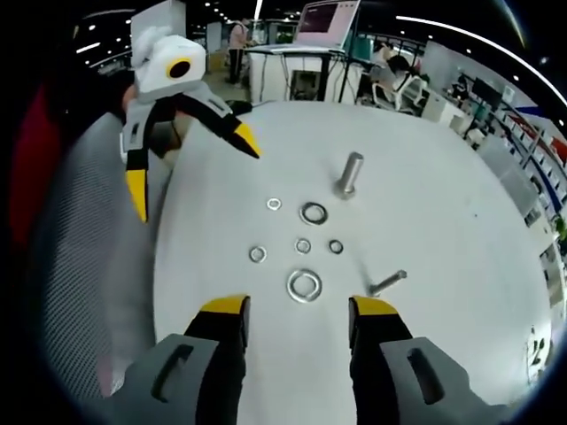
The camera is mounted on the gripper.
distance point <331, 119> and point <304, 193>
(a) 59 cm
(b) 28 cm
(b)
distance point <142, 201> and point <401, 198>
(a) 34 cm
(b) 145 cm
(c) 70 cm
(a)
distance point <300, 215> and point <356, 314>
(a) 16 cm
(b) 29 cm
(a)
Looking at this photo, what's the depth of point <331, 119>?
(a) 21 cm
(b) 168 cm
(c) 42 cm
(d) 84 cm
(c)
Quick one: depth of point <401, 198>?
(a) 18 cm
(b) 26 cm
(b)
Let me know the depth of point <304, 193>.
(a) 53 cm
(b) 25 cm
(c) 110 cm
(b)
